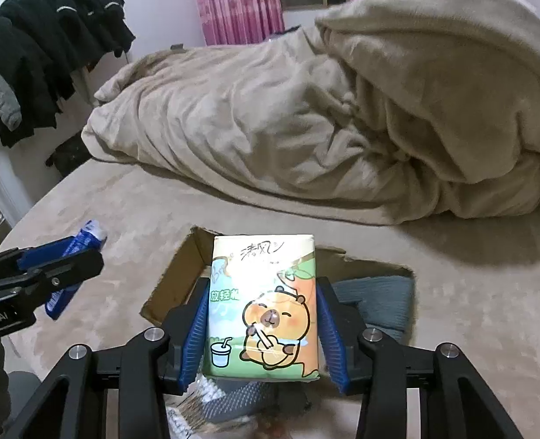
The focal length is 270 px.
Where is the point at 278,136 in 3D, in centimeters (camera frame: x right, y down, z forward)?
(1.2, -11.4, 35.9)

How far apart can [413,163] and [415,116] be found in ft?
0.36

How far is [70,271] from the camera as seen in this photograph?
0.413 feet

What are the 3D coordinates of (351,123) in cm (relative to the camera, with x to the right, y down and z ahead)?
(12.1, -14.1, 36.4)

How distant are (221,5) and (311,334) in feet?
9.95

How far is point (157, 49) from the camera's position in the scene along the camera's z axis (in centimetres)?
198.0

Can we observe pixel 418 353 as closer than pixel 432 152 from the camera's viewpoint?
Yes

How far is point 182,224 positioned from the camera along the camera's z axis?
1.396 feet

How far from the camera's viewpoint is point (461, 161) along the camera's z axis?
0.28 metres

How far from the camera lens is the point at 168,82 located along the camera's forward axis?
1.861 ft

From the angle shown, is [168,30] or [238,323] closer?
[238,323]

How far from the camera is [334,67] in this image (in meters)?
0.35

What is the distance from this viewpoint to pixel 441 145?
11.58 inches

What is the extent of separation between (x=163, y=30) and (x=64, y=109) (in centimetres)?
129.1

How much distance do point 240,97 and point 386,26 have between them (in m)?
0.26

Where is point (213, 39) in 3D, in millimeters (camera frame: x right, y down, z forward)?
(-603, -1948, 2395)

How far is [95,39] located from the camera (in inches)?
43.17

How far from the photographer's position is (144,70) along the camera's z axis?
679 millimetres

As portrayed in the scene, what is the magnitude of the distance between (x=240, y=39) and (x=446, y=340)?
292.5 centimetres

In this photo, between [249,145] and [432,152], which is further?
[249,145]

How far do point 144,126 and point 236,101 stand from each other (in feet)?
0.83

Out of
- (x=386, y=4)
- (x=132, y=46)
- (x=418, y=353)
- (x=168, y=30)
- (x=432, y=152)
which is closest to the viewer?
(x=418, y=353)

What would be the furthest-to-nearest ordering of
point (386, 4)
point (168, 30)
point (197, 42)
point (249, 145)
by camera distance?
point (197, 42)
point (168, 30)
point (249, 145)
point (386, 4)
